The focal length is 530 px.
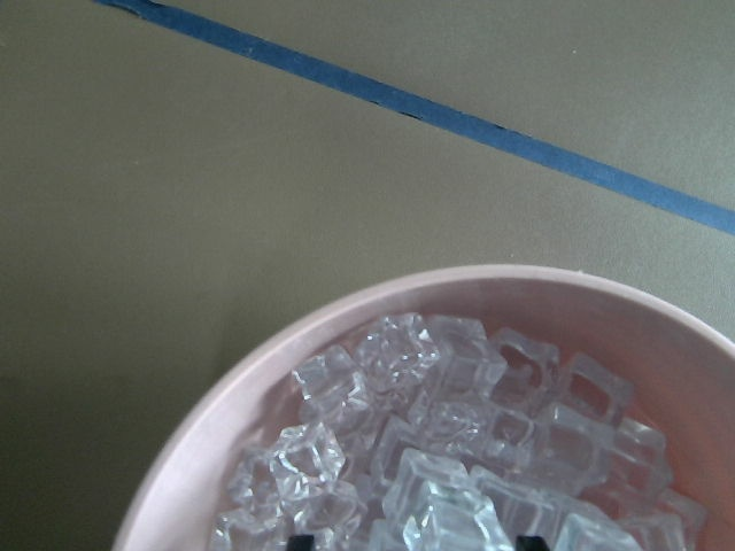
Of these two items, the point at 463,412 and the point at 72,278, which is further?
the point at 72,278

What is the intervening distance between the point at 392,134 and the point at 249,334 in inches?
4.23

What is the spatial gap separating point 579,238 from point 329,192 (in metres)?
0.113

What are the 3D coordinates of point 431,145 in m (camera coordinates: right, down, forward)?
(0.028, -0.057, 0.235)

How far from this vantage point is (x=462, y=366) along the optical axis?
18.0 cm

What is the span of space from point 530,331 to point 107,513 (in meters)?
0.188

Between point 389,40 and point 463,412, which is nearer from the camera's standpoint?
point 463,412

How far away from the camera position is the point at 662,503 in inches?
7.09

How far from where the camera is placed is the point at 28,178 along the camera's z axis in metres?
0.229

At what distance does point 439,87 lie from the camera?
23.7 centimetres

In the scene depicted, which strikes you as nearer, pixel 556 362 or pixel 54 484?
pixel 556 362

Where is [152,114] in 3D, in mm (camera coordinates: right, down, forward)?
(-95, -70, 232)

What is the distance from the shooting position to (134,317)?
8.96 inches

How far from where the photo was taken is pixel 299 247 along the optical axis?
232 mm

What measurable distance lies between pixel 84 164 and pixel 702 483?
27.0 centimetres

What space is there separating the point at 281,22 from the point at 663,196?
0.615ft

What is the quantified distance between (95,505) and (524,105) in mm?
254

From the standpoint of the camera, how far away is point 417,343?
17.7cm

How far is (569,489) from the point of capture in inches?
7.04

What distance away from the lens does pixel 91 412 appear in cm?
22.5

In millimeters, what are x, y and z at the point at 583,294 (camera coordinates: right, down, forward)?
(57, 6, 142)
